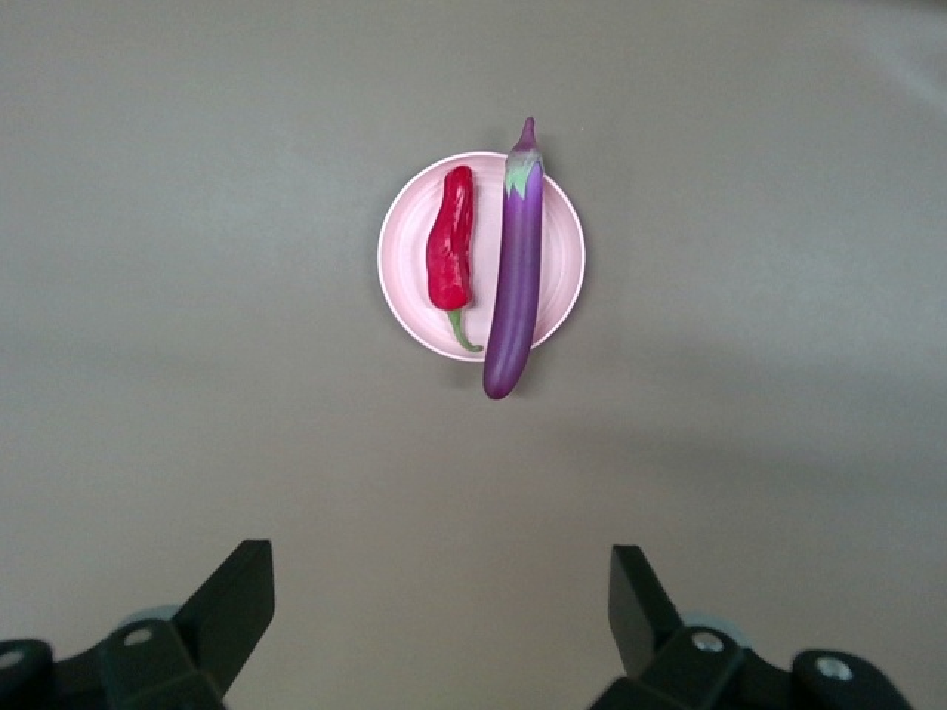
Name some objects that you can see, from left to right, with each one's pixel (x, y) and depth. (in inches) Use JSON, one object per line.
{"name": "pink plate", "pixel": [409, 221], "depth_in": 21.9}
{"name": "red chili pepper", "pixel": [447, 244], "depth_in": 20.9}
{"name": "purple eggplant", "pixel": [509, 342], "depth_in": 20.6}

